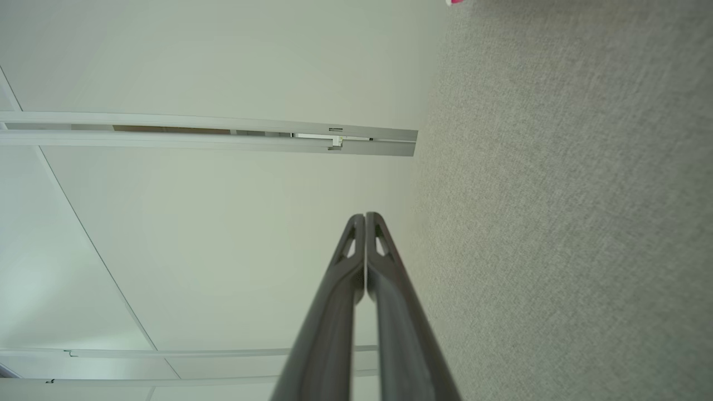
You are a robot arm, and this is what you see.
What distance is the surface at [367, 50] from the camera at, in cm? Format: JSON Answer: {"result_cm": 61.7}
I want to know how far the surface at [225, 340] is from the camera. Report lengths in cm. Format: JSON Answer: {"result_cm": 113.2}
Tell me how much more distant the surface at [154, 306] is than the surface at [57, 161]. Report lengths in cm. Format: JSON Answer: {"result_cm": 30.8}
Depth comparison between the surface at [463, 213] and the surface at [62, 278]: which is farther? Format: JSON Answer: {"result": "surface at [62, 278]"}
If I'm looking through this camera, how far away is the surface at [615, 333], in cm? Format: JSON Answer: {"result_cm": 12.2}
